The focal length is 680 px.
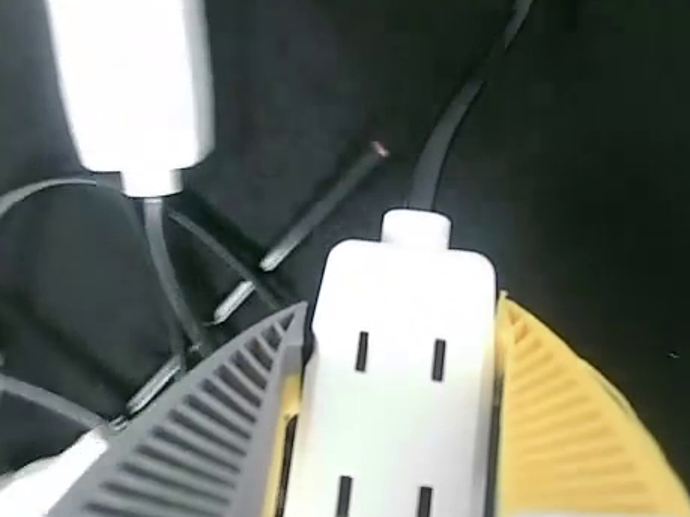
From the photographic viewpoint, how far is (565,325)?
0.187 metres

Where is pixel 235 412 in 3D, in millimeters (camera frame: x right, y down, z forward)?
(-16, 22, 101)

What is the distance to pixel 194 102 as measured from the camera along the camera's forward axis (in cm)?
15.4

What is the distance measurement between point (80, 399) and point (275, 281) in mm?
69

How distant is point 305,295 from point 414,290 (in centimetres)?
7.1

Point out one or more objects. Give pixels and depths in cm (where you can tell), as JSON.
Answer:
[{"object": "white outlet socket block", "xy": [388, 436], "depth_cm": 11.6}, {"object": "black cord", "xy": [505, 32]}, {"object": "white rectangular plug", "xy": [131, 62], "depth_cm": 15.1}]

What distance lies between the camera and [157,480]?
8.8cm

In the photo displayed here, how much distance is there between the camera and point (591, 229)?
177mm

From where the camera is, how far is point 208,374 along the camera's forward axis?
10.8 cm

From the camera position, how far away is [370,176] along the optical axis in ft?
0.581

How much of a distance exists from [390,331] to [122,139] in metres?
0.082

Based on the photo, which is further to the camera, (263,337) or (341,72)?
(341,72)

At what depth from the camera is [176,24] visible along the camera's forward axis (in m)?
0.147

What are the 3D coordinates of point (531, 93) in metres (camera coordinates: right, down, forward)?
(0.046, -0.041, 0.167)

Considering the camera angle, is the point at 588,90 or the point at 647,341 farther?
the point at 647,341

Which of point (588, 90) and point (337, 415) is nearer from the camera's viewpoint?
point (337, 415)

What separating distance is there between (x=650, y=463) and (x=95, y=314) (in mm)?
154

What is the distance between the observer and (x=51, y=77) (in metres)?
0.175
